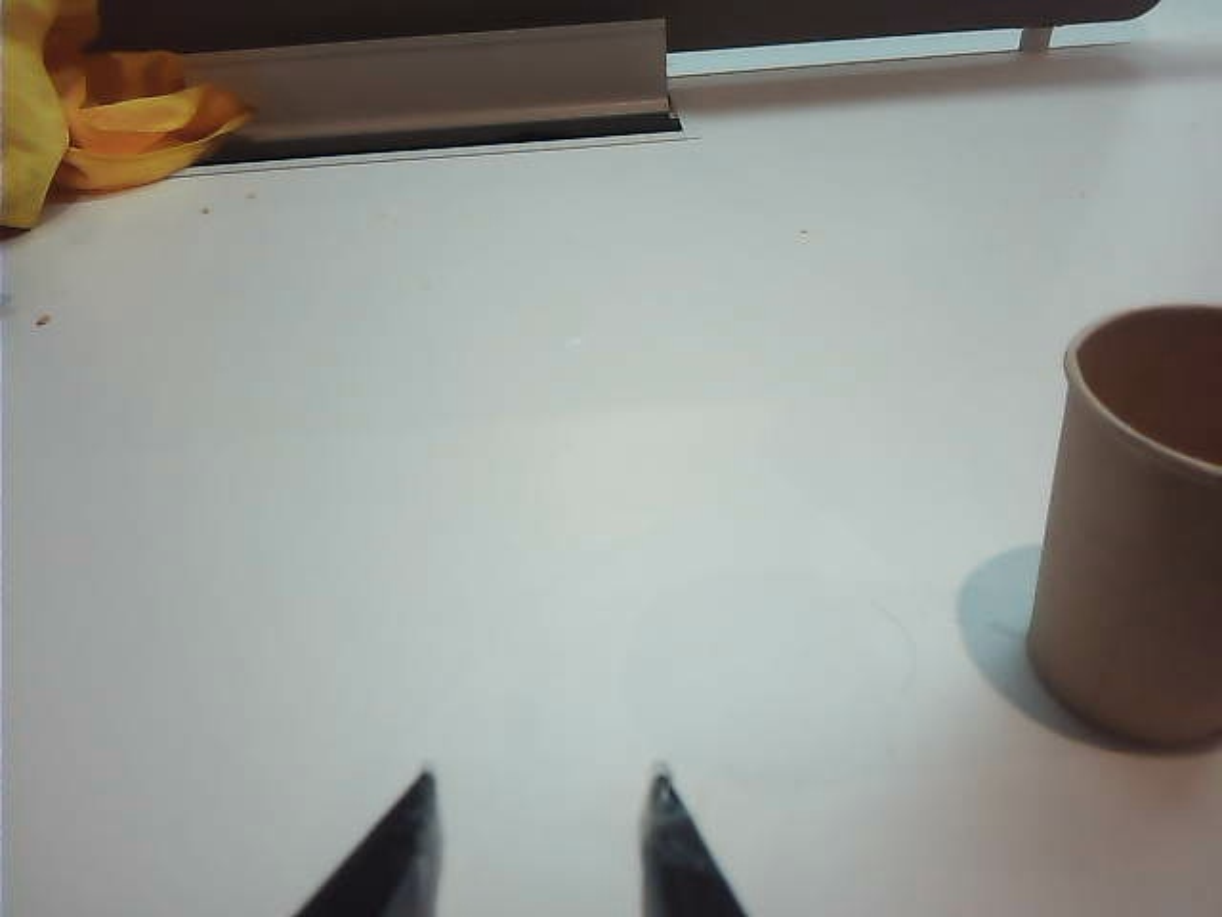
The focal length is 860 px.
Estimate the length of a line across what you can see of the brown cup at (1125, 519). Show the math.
Actual size: about 10.8 cm
Opposite edges: (1125, 312), (1125, 736)
Apparent size = 736 - 312 = 424 px
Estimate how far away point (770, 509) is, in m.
0.304
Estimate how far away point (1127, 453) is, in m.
0.183
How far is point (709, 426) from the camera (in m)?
0.345
